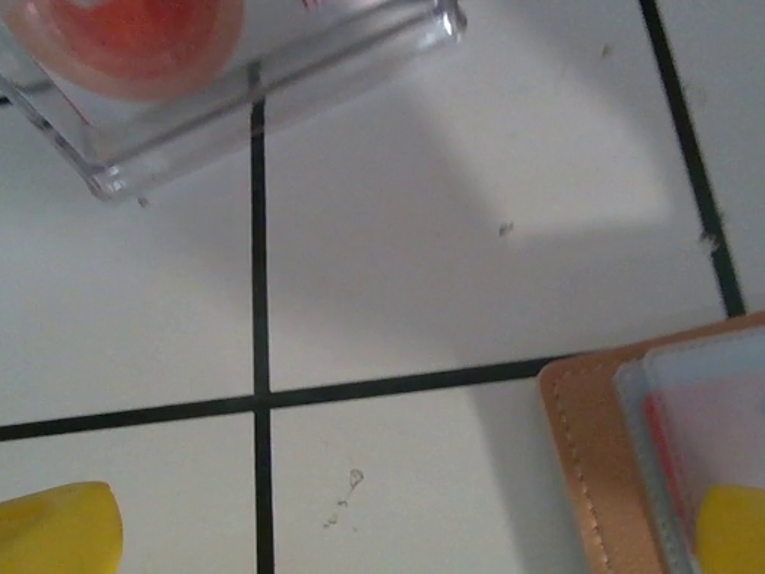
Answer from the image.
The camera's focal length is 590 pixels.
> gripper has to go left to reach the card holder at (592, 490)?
No.
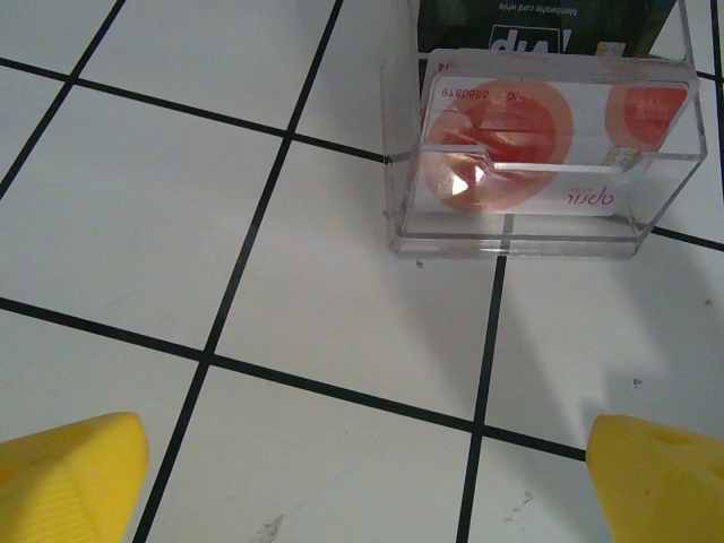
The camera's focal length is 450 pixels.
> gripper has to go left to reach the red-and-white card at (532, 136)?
No.
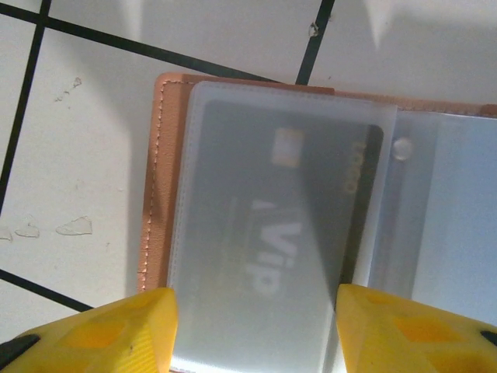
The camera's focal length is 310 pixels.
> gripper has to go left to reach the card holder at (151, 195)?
Yes.
